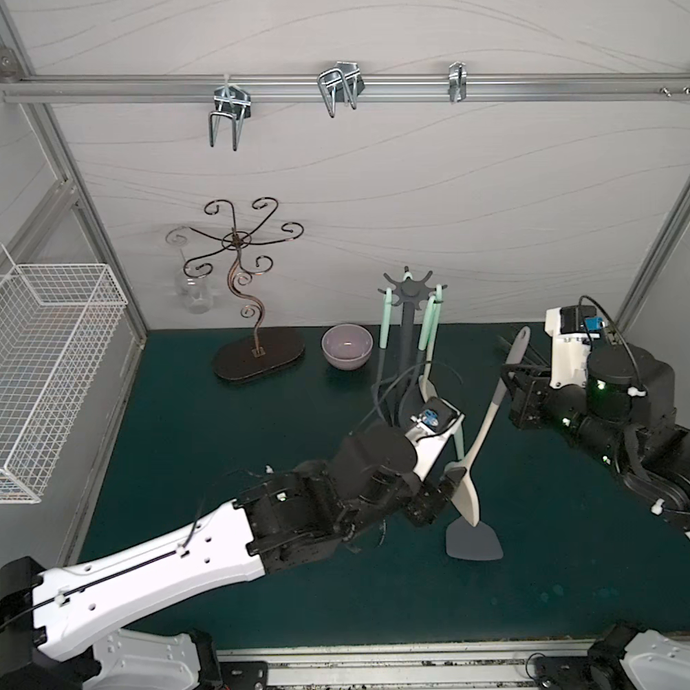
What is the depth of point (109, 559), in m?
0.426
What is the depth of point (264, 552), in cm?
43.5
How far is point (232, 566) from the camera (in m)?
0.425
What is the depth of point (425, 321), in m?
0.743
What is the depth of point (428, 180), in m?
0.975
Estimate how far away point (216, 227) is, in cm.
98.1
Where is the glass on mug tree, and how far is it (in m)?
(192, 287), 1.014 m
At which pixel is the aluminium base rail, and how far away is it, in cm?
(345, 683), 76.1 cm
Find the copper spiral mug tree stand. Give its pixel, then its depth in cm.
(254, 360), 114.8 cm
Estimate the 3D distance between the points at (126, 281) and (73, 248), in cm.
15.6
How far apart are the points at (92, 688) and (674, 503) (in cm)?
55.6
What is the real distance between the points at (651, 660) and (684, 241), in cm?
82.6
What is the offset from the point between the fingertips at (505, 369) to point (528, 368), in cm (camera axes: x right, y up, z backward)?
0.7, 0.0, 7.0
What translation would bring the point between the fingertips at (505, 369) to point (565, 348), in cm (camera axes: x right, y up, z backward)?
3.7, 2.2, 10.2
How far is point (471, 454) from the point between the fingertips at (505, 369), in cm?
13.8
